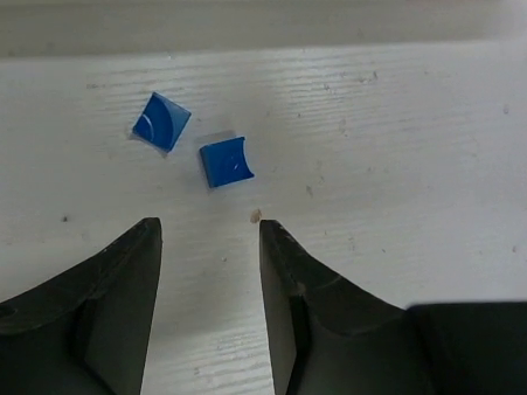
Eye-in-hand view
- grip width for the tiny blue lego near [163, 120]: 0.016 m.
